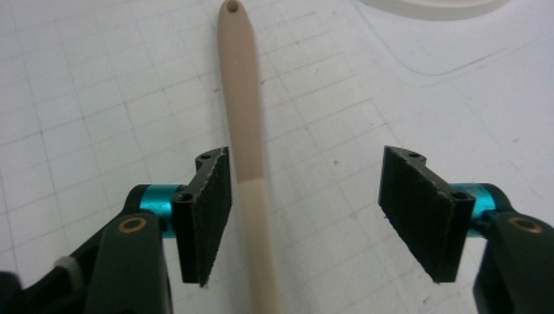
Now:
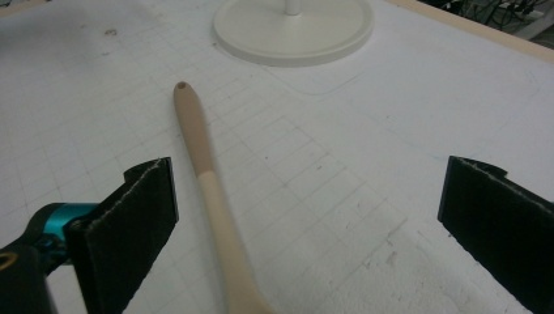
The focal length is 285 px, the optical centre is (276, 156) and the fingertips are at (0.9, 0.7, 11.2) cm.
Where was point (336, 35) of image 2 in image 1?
out of view
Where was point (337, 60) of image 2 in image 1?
[463, 21]
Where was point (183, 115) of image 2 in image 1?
[229, 62]
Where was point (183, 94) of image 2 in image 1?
[235, 24]
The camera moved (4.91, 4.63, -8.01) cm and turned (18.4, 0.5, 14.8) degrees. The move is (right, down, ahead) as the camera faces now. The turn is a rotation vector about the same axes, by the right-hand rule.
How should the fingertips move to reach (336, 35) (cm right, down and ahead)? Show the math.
Same point in image 1: out of view, so can't triangulate
Depth: about 32.3 cm
Right of the camera = (x - centre x) * depth / focal length = (336 - 276) * 32.3 / 285 = 6.8 cm
Down from the camera = (y - centre y) * depth / focal length = (35 - 156) * 32.3 / 285 = -13.7 cm
From the fingertips = (right, down, depth) - fingertips = (6.8, -13.7, 32.3) - (0.9, 0.7, 11.2) = (5.9, -14.4, 21.1) cm
If I closed now, would that point be between the fingertips? no
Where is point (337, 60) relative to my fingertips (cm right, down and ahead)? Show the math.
Same point in image 1: (463, 21)
Lens distortion: small
Without the rotation = (463, 21) rotated by (-18.4, -0.5, -14.8) degrees = (414, 84)
Disparity in x = 414 - 337 = 77 px
Pixels from centre = 414 - 276 = 138 px
Depth = (focal length * move right - pixels from centre * move ahead) / disparity = (285 * 4.91 - 138 * (-8.01)) / 77 = (1399.35 - (-1105.38)) / 77 = 2504.73 / 77 = 32.5 cm
Right of the camera = (x - centre x) * depth / focal length = (337 - 276) * 32.5 / 285 = 7.0 cm
Down from the camera = (y - centre y) * depth / focal length = (60 - 156) * 32.5 / 285 = -10.9 cm
From the fingertips = (right, down, depth) - fingertips = (7.0, -10.9, 32.5) - (0.9, 0.7, 11.2) = (6.1, -11.6, 21.3) cm
If I closed now, would that point be between the fingertips? no
